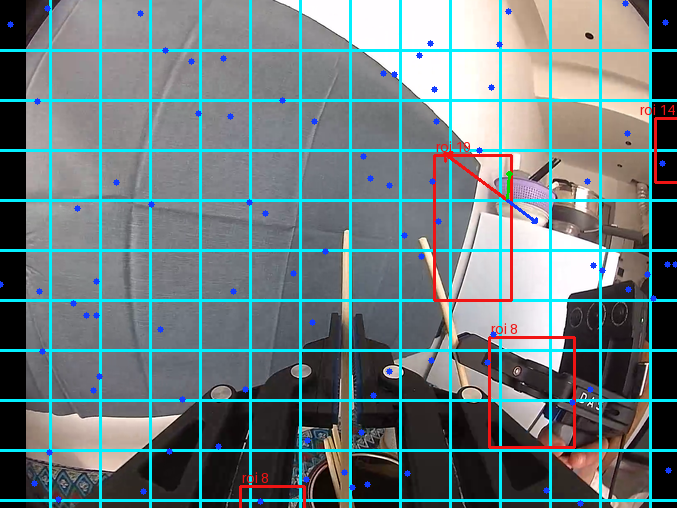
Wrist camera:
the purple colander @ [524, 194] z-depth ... 0.610 m
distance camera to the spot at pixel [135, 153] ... 0.183 m
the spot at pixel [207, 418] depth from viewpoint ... 0.053 m
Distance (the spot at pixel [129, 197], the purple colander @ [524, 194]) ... 0.890 m
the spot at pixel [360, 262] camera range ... 0.436 m
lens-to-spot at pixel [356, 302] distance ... 0.458 m
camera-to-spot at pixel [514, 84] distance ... 0.814 m
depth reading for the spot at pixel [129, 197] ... 0.191 m
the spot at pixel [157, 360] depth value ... 0.246 m
